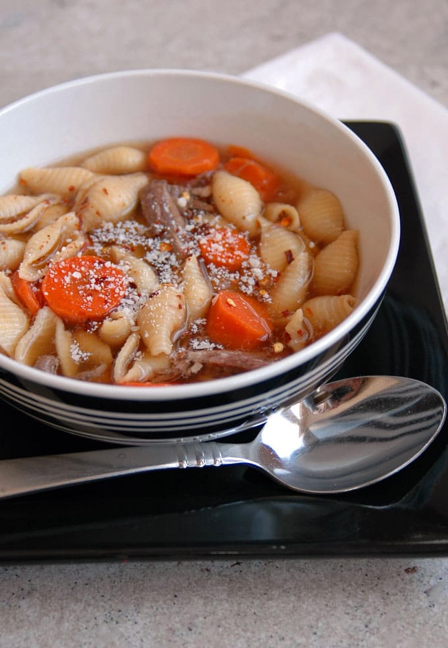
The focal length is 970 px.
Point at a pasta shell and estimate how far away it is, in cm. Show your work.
Location: (55, 180)
Edges: (20, 178), (91, 176)
Size in pixels = √((91 − 20)² + (178 − 176)²) = 71 px
Actual size ≈ 2.7 cm
Distance from the camera = focal length × actual size ÷ size in pixels = 970 × 2.7 ÷ 71 = 36.9 cm
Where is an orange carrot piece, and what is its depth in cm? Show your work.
Location: (84, 288)
Edges: (42, 293), (128, 282)
Size in pixels = √((128 − 42)² + (293 − 282)²) = 87 px
Actual size ≈ 2.9 cm
Distance from the camera = focal length × actual size ÷ size in pixels = 970 × 2.9 ÷ 87 = 32.3 cm
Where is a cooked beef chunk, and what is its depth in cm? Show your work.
Location: (218, 360)
Edges: (176, 360), (271, 360)
Size in pixels = 271 − 176 = 95 px
Actual size ≈ 3.0 cm
Distance from the camera = focal length × actual size ÷ size in pixels = 970 × 3.0 ÷ 95 = 30.6 cm
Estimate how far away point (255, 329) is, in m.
0.32
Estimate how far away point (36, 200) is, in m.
0.35
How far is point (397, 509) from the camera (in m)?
0.28
